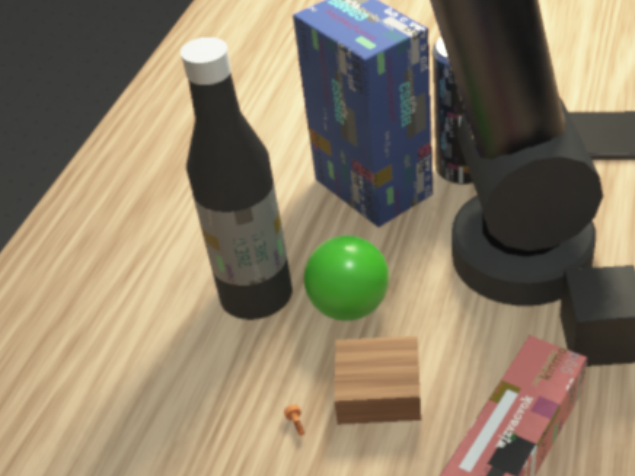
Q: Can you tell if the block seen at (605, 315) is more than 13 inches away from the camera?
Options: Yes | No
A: Yes
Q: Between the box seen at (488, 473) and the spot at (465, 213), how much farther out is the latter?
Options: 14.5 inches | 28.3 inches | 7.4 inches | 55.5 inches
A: 7.4 inches
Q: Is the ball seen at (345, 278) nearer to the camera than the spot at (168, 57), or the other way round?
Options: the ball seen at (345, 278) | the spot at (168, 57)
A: the ball seen at (345, 278)
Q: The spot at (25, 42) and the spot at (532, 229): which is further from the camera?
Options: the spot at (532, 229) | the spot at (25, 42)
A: the spot at (25, 42)
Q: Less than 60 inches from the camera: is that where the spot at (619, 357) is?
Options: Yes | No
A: Yes
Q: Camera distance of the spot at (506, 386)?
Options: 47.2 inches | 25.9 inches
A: 25.9 inches
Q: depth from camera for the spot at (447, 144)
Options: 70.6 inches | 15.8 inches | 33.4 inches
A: 33.4 inches
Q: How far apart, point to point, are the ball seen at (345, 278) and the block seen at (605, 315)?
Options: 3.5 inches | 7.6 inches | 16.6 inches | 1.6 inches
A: 7.6 inches
